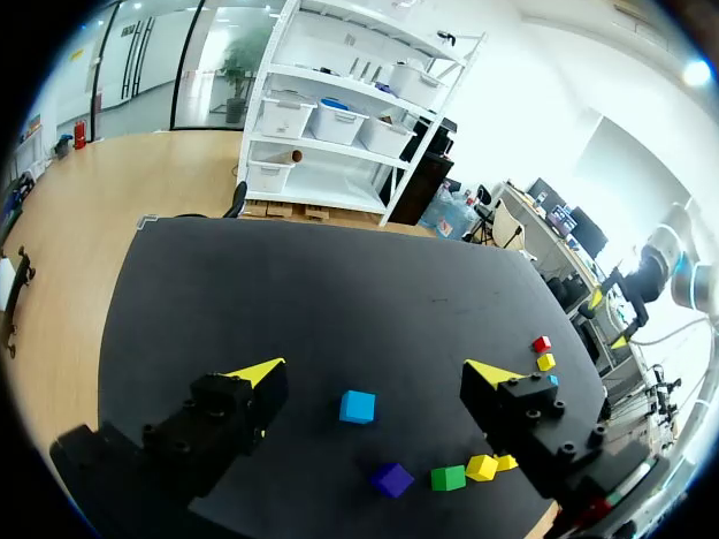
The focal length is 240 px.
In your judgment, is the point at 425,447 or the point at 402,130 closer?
the point at 425,447

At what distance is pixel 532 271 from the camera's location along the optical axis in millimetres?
756

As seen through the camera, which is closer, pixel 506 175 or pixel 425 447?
pixel 425 447

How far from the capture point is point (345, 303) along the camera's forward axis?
35.2 centimetres

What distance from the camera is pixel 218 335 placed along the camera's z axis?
24.6 centimetres

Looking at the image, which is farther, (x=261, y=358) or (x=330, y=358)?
(x=330, y=358)

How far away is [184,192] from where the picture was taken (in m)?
1.45

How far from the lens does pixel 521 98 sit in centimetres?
169.9

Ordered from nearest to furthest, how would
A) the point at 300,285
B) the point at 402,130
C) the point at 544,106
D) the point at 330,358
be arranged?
the point at 330,358 < the point at 300,285 < the point at 402,130 < the point at 544,106

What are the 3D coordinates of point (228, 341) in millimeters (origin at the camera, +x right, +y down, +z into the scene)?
(-156, 83, 247)

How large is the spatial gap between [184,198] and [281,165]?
0.85m

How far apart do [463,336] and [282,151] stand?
1.60m

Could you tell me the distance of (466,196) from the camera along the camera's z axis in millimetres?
2123

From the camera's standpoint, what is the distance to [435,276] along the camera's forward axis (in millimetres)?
479

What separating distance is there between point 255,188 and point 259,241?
1.26m

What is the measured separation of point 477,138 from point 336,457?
2.76m

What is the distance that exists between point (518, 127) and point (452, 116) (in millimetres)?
946

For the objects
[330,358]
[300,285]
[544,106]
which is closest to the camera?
[330,358]

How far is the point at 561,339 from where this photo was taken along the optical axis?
1.702 feet

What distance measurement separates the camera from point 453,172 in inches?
92.65

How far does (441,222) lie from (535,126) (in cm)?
186.7

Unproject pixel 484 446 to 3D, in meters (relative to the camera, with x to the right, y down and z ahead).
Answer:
(0.180, 0.260, 0.249)

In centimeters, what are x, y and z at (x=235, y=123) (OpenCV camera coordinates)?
(-164.1, -188.8, 243.0)
